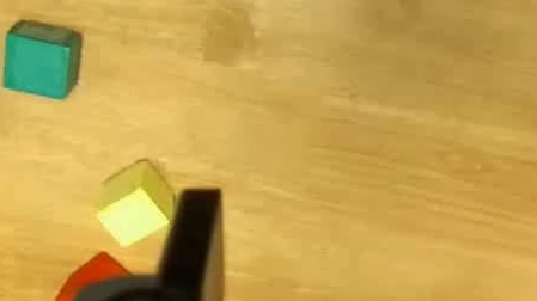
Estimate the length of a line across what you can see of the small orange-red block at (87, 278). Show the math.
Real span ≈ 4.8 cm
Opposite edges: (55, 297), (119, 261)
Apparent span = sqrt((119 - 55)^2 + (297 - 261)^2) = 73 px
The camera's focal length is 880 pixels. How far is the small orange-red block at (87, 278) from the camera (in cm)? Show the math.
Distance = focal length * real span / apparent span = 880 * 4.8 / 73 = 57.9 cm
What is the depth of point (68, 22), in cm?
47.8
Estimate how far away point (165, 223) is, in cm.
50.6
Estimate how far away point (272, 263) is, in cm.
53.3
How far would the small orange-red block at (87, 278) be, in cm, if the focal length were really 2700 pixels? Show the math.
Distance = focal length * real span / apparent span = 2700 * 4.8 / 73 = 177.5 cm
